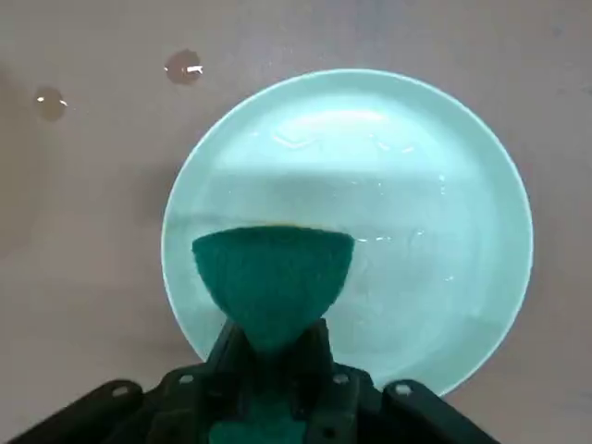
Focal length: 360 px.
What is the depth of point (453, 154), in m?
0.18
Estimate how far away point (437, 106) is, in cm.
16.4
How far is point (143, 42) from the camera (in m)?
0.18
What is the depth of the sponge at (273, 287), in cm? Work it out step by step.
Physical span ≈ 5.0 cm
Opposite edges: (208, 291), (343, 284)
Span in pixels = √((343 − 208)² + (291 − 284)²) = 135 px
Distance = focal length × physical span / span in pixels = 360 × 5.0 / 135 = 13.3 cm
